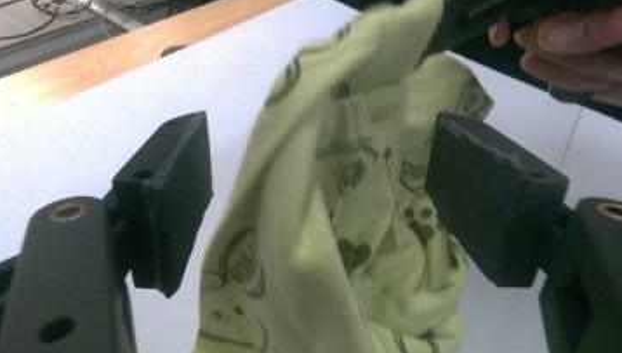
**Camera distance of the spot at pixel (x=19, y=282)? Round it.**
5 centimetres.

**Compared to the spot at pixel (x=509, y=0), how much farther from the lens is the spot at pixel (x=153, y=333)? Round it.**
Roughly 6 centimetres.

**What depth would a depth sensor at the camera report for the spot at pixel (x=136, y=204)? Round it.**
8 centimetres, roughly.

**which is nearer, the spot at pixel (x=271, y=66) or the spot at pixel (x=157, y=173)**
The spot at pixel (x=157, y=173), I think.

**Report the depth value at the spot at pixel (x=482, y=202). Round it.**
Approximately 9 centimetres.

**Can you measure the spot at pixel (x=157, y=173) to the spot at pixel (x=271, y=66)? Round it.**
Looks like 36 centimetres.

